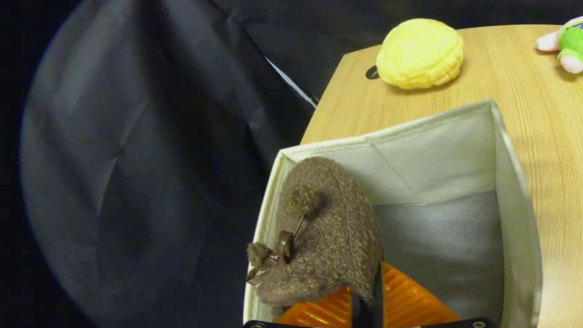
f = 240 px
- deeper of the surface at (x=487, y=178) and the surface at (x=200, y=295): the surface at (x=200, y=295)
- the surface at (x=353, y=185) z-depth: 150 millimetres
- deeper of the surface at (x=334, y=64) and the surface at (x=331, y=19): the surface at (x=334, y=64)
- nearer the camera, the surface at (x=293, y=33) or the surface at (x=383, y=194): the surface at (x=383, y=194)
